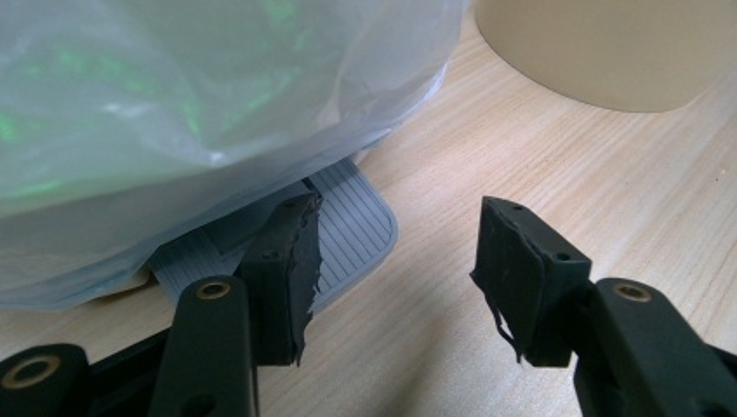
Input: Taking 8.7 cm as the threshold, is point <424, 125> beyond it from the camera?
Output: yep
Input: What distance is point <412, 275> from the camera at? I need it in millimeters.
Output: roughly 125 mm
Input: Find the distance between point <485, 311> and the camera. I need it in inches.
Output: roughly 4.8 in
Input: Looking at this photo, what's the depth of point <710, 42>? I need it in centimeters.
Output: roughly 16.0 cm
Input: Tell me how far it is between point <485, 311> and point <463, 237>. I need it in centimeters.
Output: roughly 2.8 cm
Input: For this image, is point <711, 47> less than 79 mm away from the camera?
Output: nope
